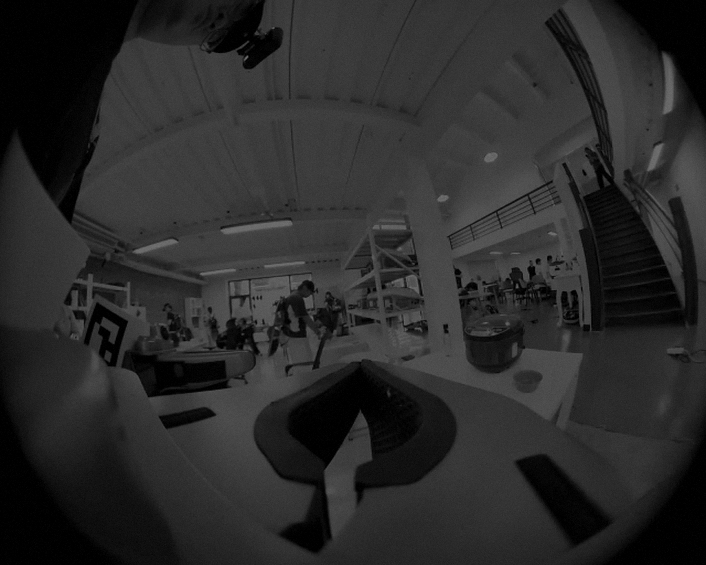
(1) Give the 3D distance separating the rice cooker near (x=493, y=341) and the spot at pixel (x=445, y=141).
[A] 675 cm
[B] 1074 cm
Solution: [A]
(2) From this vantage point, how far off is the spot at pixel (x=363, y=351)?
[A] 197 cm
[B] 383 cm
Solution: [A]
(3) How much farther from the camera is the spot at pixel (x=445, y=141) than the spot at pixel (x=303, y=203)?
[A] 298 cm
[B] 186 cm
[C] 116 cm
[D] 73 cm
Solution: [B]
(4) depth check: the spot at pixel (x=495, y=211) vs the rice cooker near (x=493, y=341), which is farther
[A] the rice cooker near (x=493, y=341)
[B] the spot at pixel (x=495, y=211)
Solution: [B]
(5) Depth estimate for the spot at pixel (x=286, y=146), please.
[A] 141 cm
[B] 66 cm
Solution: [A]
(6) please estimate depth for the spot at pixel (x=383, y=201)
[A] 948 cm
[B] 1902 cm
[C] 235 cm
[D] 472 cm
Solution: [C]
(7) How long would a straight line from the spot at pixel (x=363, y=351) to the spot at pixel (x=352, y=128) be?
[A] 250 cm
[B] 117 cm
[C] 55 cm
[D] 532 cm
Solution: [A]
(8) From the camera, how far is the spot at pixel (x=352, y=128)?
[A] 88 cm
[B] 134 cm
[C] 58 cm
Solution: [B]
